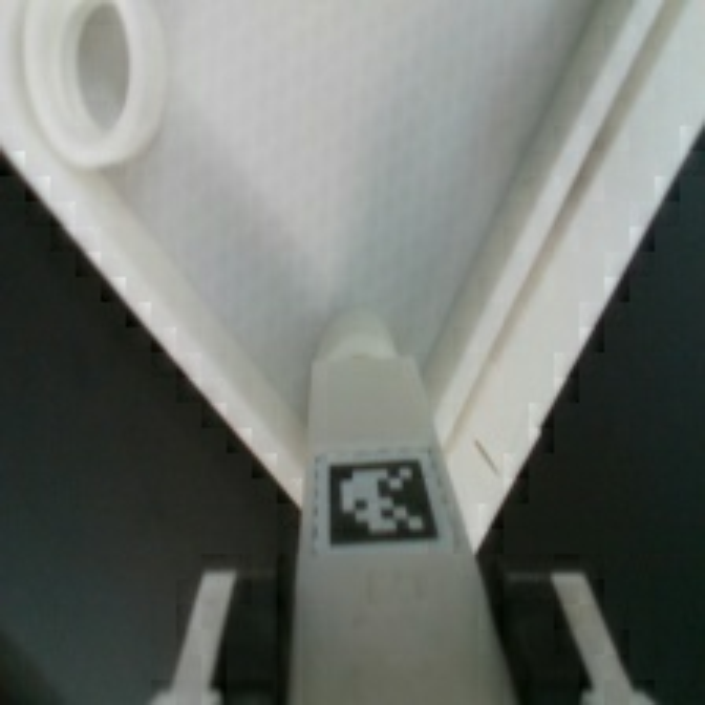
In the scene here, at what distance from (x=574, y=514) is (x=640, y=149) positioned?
8.6 centimetres

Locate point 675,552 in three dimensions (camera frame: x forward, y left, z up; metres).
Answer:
(0.209, -0.133, -0.049)

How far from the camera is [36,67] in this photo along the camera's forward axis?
0.461ft

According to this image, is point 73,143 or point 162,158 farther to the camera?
point 162,158

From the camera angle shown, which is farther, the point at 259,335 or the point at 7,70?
the point at 259,335

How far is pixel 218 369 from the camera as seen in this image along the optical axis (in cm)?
15.5

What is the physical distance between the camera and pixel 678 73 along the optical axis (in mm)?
155

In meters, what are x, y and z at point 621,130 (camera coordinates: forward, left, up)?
(0.157, -0.083, 0.038)

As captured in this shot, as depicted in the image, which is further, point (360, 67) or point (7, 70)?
point (360, 67)

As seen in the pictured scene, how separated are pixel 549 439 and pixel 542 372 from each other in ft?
0.129

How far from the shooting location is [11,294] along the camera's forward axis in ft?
0.573

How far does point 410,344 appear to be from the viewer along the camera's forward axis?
0.613 feet

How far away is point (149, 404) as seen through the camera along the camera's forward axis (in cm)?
18.3

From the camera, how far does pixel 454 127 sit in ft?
0.582

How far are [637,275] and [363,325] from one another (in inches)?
4.22

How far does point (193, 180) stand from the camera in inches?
6.78

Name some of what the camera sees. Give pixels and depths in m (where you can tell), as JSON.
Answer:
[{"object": "leg", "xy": [385, 473]}, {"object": "round socket", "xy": [95, 80], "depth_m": 0.165}]

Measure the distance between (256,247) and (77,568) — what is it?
0.098 metres
